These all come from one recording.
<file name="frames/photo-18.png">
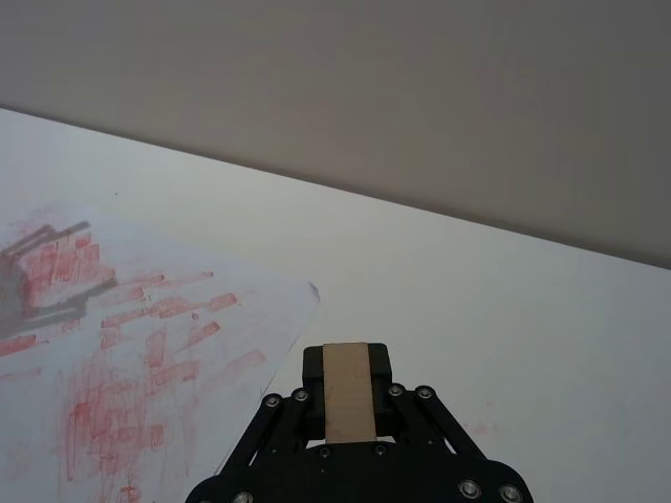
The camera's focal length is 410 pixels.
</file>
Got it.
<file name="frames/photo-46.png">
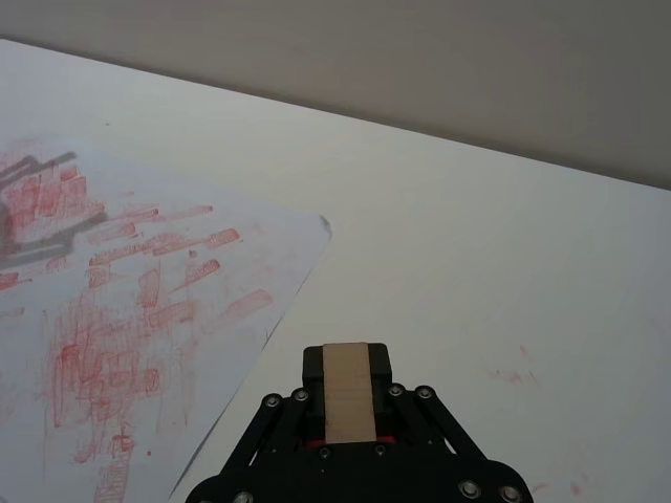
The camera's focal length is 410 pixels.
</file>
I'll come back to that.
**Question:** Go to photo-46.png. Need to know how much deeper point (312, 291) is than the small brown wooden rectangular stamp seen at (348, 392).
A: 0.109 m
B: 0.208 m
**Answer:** A

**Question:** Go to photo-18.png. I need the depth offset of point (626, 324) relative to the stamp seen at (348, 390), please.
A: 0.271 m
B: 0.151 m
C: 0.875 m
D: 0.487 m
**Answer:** B

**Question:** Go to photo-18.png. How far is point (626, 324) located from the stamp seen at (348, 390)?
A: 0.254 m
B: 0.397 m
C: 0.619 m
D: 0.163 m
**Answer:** A

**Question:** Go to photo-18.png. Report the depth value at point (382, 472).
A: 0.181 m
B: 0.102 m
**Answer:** B

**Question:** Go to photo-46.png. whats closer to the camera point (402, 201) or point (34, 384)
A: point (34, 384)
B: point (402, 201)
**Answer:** A

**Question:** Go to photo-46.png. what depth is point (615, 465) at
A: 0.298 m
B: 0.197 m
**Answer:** B

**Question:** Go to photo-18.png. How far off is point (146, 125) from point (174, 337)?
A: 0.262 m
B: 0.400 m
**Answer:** A

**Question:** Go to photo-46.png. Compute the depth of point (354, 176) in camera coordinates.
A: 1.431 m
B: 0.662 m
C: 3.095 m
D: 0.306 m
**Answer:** D

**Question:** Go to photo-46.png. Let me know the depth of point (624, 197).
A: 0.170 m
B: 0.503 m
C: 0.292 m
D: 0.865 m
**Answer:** C

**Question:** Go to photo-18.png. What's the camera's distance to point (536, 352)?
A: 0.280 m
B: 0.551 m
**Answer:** A

